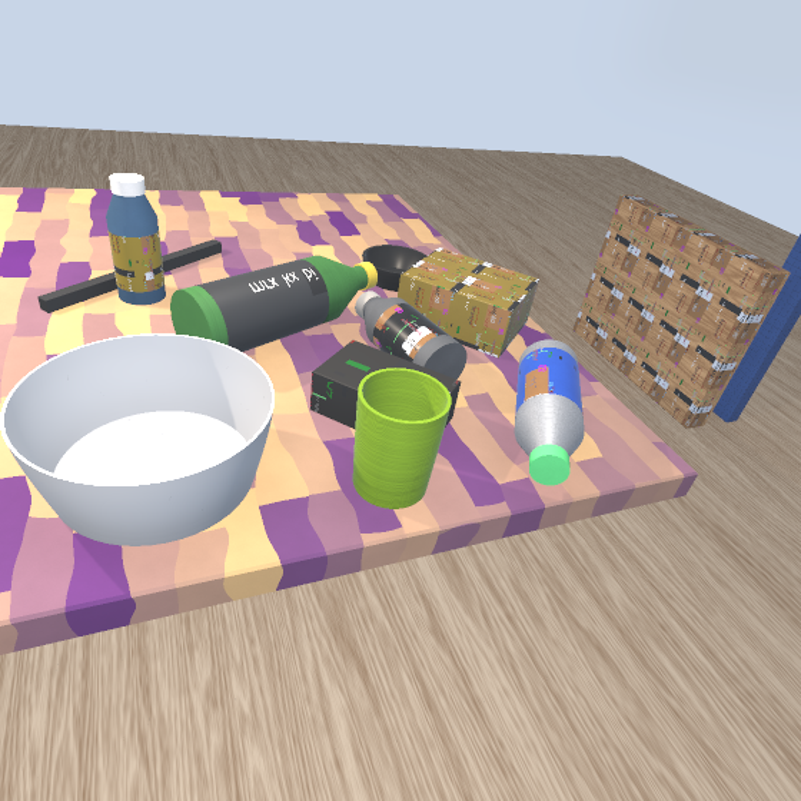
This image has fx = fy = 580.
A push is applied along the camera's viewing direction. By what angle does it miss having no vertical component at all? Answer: 36°.
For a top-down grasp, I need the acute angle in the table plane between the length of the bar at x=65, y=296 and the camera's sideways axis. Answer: 59°.
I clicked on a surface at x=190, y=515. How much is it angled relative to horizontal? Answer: 77°.
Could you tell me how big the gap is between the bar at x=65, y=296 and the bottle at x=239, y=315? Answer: 5.0 inches.
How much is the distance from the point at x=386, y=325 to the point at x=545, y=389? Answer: 6.5 inches.
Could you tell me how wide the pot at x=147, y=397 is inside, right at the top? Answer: 6.3 inches.
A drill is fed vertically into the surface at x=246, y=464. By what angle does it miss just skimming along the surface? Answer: 12°.
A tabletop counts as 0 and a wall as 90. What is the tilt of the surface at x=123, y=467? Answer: 0°.
